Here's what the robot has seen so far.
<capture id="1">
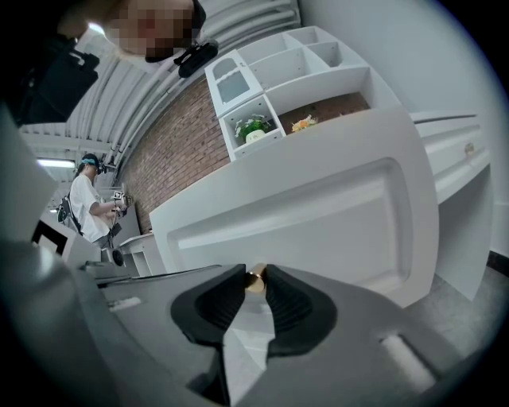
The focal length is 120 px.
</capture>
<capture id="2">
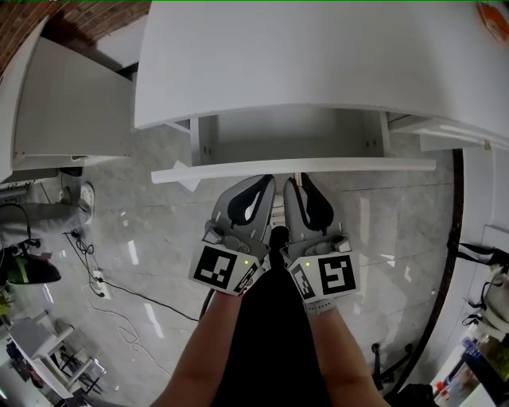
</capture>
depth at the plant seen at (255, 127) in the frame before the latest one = 0.59 meters
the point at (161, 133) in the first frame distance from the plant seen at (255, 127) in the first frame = 1.56 meters
